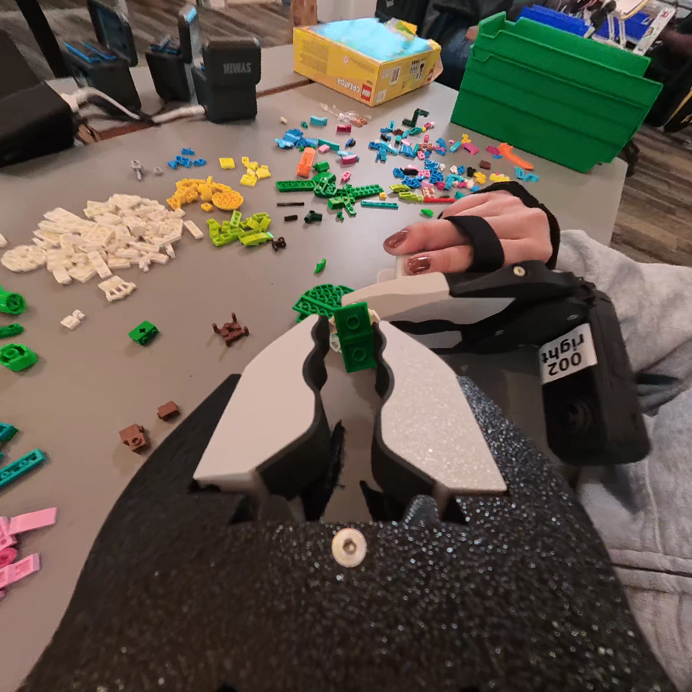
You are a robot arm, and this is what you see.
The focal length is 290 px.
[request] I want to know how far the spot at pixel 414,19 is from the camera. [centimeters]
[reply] 157.5
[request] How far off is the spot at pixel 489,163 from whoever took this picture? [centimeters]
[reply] 49.0
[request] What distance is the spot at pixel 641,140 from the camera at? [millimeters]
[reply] 2986
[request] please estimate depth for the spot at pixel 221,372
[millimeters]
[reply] 216
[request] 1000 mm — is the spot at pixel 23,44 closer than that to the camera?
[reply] no
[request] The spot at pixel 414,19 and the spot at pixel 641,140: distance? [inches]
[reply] 119.4
